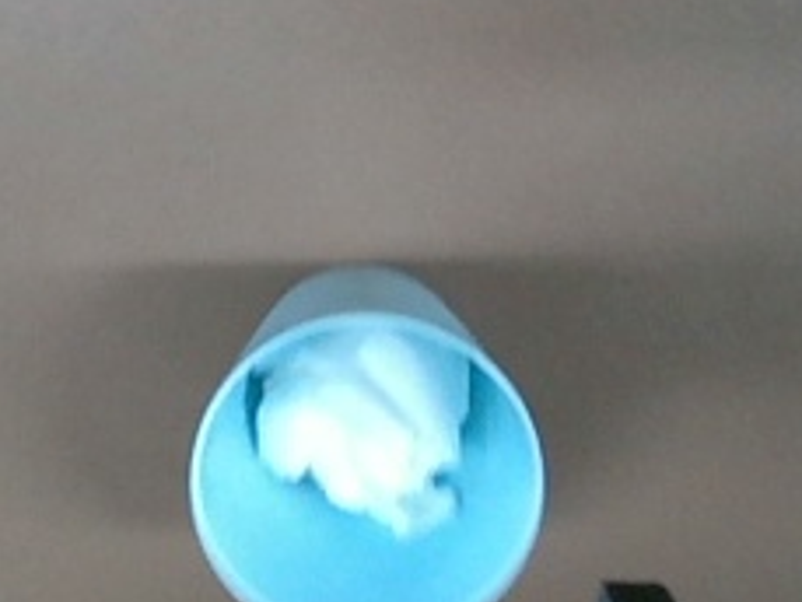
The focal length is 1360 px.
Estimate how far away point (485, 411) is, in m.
0.33
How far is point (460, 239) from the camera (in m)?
0.37
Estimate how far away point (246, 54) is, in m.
0.36
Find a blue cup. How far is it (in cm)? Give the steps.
Position in the image: (337, 582)
Edge pixels: (239, 599), (484, 354)
Size in the image = sqrt((484 - 239)**2 + (599 - 354)**2) = 346 px
Actual size ~ 8.6 cm
Distance = focal length * actual size / size in the image = 1360 * 8.6 / 346 = 33.8 cm
